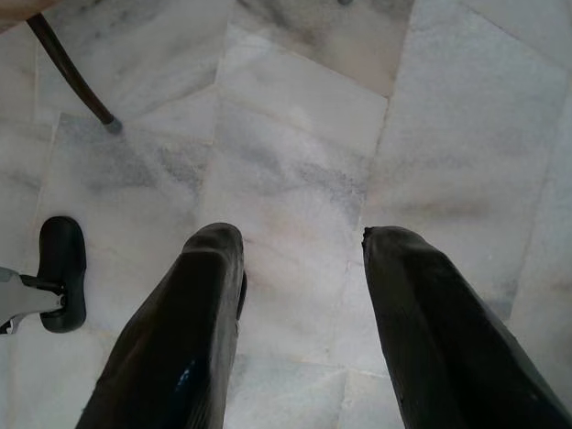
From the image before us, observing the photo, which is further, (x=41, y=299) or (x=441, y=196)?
(x=441, y=196)

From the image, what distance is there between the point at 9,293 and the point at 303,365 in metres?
0.448

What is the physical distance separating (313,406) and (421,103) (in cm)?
56.0

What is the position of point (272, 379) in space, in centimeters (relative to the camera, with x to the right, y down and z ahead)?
(-2.3, 28.4, 63.6)

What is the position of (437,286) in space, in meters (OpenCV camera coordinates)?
(0.027, 0.013, 0.065)

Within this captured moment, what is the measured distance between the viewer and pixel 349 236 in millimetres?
636

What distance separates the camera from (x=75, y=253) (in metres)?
0.599

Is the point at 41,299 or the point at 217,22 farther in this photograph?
the point at 217,22

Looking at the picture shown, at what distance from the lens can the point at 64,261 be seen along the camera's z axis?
22.95 inches

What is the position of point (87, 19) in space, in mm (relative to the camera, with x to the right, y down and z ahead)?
(-333, -327, 609)

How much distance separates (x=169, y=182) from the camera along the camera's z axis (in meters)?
0.624

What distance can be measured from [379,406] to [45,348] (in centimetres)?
58.3

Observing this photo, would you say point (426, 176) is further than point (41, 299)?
Yes

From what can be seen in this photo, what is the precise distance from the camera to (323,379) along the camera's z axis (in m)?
0.637

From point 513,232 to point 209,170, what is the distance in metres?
0.553

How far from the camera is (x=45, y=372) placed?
627 millimetres

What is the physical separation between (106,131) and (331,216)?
407mm

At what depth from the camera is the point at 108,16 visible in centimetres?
61.1

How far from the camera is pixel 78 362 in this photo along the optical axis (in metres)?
0.629

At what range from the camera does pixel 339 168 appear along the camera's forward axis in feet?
2.079

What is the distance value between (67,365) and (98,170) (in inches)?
13.26
